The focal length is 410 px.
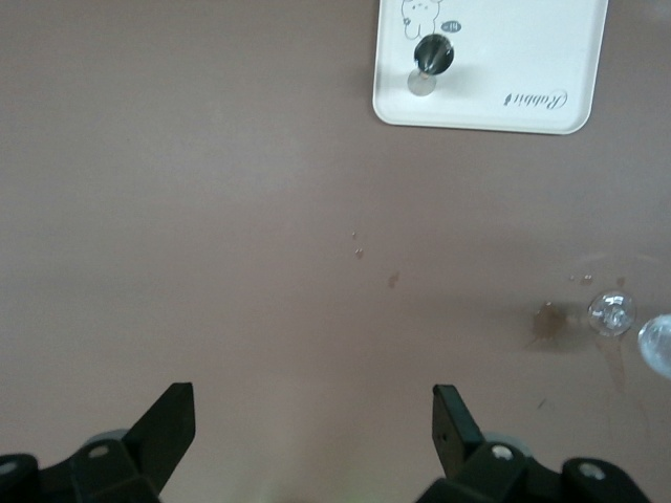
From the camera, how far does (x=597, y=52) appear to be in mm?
562

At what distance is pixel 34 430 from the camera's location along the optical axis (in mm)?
731

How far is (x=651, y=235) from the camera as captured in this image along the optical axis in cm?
59.6

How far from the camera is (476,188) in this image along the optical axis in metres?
0.607

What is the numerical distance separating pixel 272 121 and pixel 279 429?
507 mm

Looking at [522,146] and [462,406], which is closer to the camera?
[462,406]

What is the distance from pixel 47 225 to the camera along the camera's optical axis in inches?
26.37

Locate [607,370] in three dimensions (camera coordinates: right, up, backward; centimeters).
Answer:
(42.2, -18.0, -63.2)

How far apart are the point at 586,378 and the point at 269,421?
52.0cm

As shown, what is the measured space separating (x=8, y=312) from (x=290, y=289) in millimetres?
500

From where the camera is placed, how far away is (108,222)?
0.661 meters

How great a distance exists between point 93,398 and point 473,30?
0.859 metres

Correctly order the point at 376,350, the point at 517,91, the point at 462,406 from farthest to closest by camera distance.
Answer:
1. the point at 376,350
2. the point at 517,91
3. the point at 462,406

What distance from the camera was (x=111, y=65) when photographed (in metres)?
0.622

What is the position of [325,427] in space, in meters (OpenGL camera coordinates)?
(-0.022, -0.289, -0.685)

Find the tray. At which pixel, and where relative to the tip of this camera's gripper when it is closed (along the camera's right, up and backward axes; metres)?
(502, 42), offset (0.243, 0.365, -0.407)

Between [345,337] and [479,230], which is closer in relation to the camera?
[479,230]

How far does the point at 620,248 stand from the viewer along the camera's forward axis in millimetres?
603
